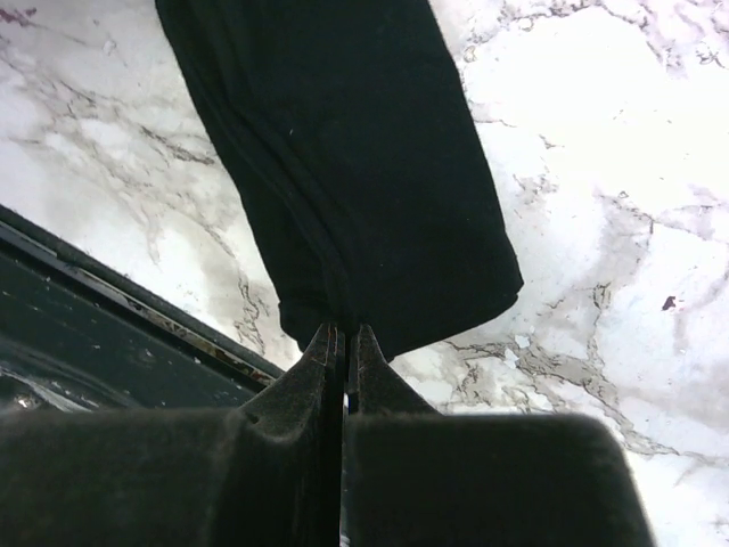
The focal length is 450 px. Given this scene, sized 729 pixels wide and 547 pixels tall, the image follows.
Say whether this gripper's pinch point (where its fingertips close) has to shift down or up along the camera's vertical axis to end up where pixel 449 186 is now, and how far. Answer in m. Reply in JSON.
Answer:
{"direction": "up", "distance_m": 0.054}

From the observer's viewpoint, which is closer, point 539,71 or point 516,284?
point 539,71

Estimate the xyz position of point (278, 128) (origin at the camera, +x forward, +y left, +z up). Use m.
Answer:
(0.164, 0.033, 0.055)

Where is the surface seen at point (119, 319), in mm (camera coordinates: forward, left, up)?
(218, 122, -21)

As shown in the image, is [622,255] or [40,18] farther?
[622,255]

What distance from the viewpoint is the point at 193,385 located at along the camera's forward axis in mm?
232

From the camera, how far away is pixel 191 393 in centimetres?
23.4

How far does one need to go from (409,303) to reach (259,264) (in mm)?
70

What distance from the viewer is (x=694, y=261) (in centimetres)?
19.5

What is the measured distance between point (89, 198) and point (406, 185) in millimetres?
136

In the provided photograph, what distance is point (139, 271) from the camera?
204 mm

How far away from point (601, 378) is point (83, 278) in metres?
0.257

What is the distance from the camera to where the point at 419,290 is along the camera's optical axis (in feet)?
0.603

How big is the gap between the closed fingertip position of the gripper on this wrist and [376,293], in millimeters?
35

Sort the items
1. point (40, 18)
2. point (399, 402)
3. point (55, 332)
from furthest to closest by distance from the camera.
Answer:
1. point (55, 332)
2. point (40, 18)
3. point (399, 402)

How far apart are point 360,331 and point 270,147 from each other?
80 millimetres

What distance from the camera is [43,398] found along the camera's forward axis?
23.2 centimetres

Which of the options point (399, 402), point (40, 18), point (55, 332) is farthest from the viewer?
point (55, 332)

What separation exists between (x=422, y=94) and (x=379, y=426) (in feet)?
0.498

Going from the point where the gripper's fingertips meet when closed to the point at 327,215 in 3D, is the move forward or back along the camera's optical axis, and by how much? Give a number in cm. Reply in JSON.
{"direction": "forward", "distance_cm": 2.4}

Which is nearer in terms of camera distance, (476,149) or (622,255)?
(476,149)

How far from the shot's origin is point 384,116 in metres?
0.164

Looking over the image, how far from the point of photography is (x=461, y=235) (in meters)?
0.179

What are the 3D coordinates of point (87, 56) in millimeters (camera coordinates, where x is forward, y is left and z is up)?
(167, 106, 83)

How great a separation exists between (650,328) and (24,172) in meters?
0.288

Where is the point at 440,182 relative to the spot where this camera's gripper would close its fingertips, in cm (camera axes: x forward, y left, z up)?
(2.3, -3.4, 5.5)

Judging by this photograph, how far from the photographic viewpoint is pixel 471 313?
191 millimetres
